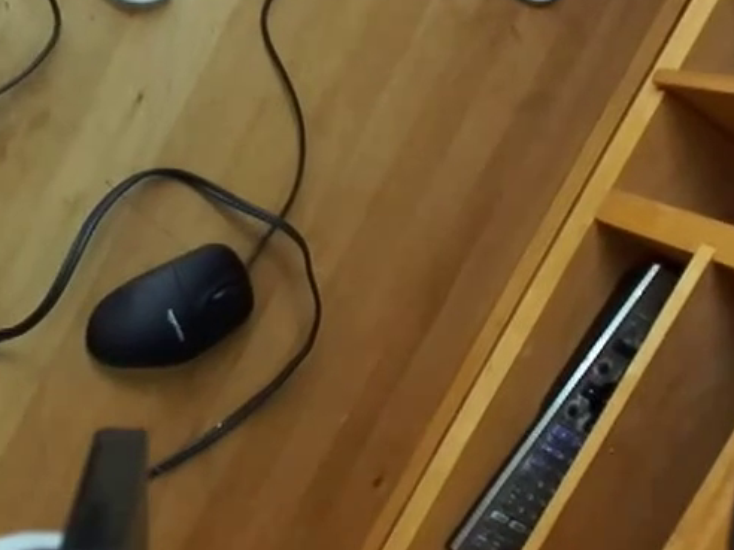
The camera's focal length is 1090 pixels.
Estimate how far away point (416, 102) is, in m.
0.70
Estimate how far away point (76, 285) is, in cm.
65.5
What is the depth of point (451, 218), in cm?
73.3
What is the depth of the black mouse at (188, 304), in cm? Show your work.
Real span ≈ 10.7 cm
Endpoints: (91, 354), (248, 275)
Span in the image = √((248 − 91)² + (354 − 275)²) = 176 px
Depth = focal length × real span / span in the image = 1090 × 10.7 / 176 = 66.3 cm
